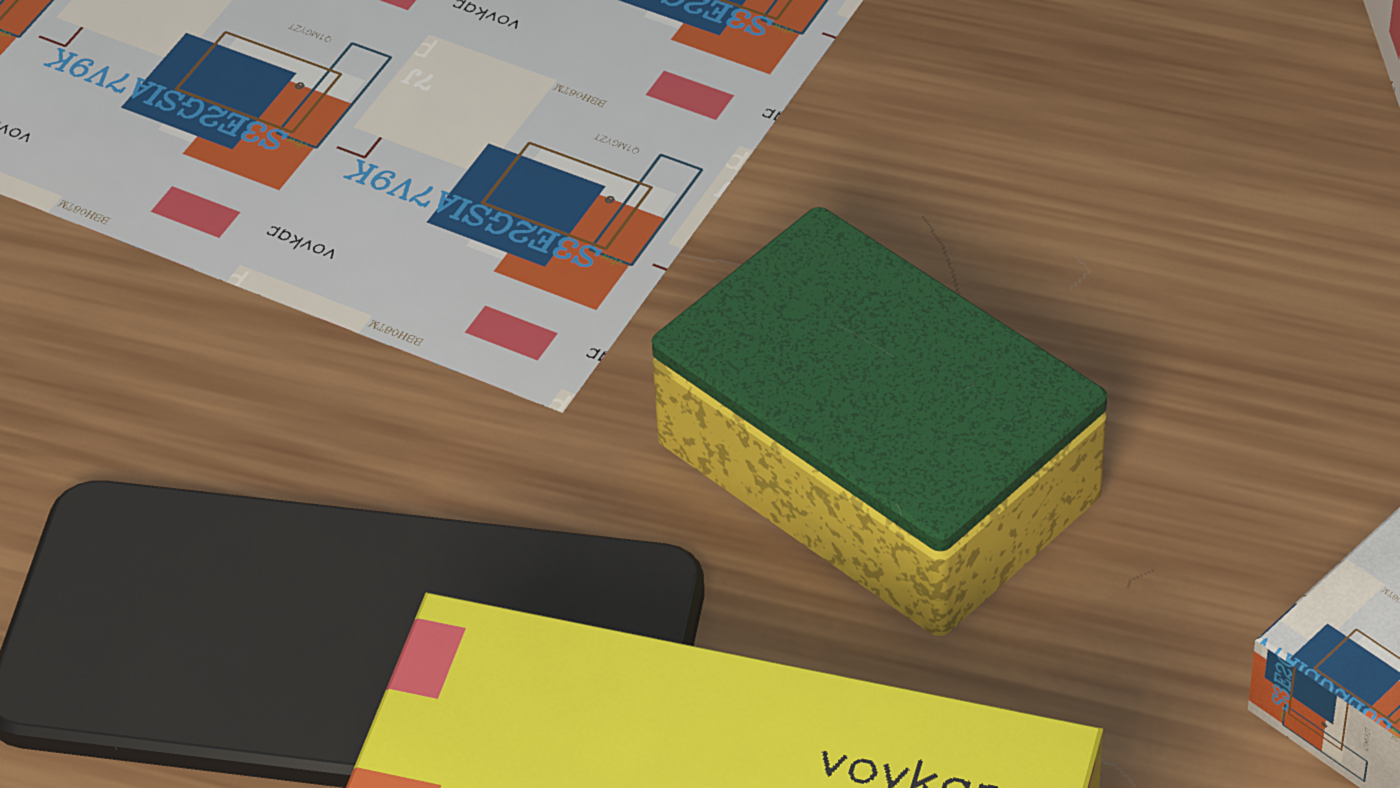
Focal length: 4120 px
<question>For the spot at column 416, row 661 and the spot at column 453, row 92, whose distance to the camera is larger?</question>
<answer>spot at column 453, row 92</answer>
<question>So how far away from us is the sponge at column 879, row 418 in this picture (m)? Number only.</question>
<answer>0.89</answer>
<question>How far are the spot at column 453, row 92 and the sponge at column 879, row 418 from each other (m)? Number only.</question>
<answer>0.18</answer>
